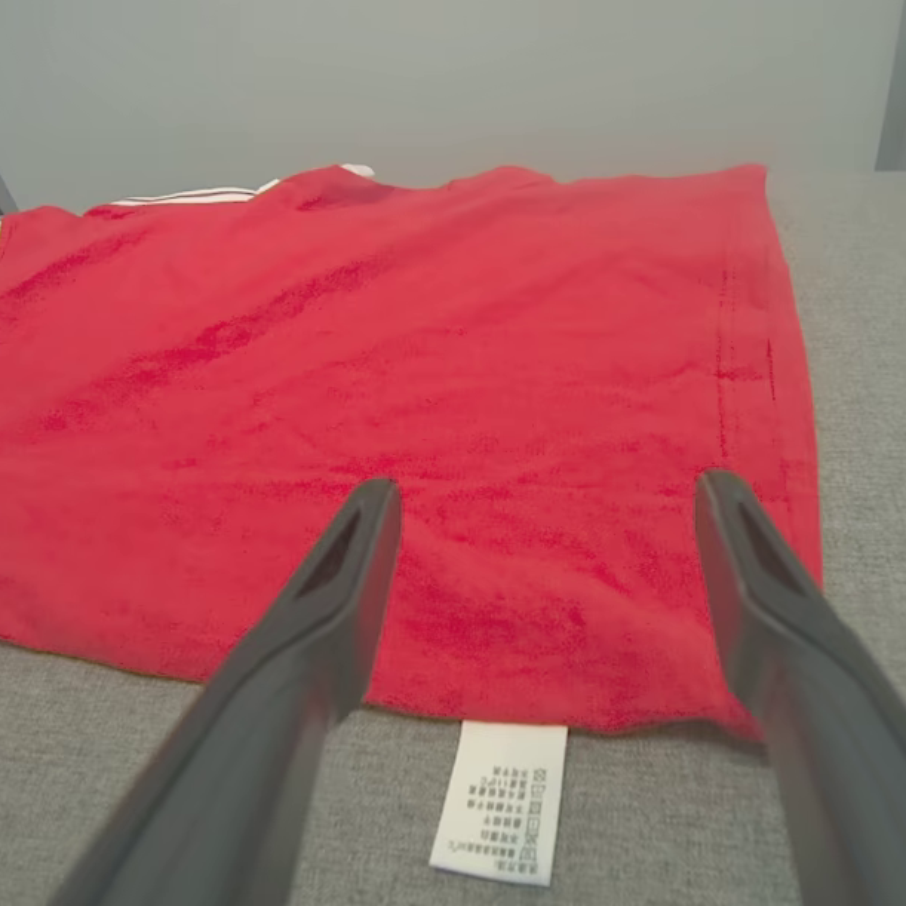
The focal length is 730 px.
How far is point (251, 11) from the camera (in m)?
0.68
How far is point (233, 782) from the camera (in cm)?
6.2
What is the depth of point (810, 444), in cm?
21.8
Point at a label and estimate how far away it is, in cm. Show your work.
Position in the image: (496, 804)
Opposite edges: (446, 794), (559, 808)
Apparent span = √((559 − 446)² + (808 − 794)²) = 114 px
True span ≈ 2.4 cm
Distance = focal length × true span / apparent span = 730 × 2.4 / 114 = 15.4 cm
